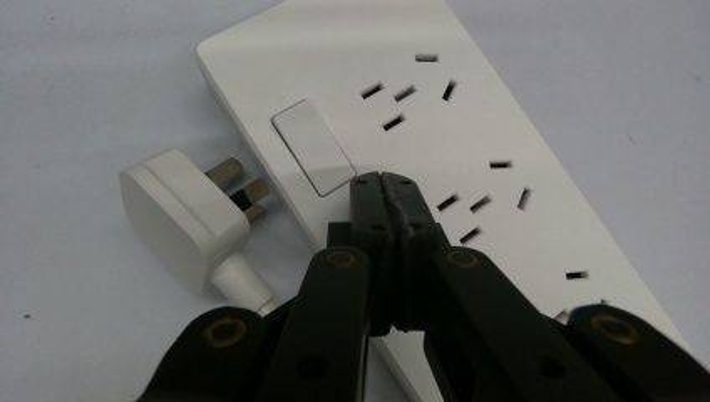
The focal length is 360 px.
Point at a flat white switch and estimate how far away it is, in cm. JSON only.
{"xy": [312, 148], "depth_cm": 11.4}
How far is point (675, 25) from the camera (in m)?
0.174
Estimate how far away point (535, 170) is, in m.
0.123
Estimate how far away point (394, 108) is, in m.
0.120
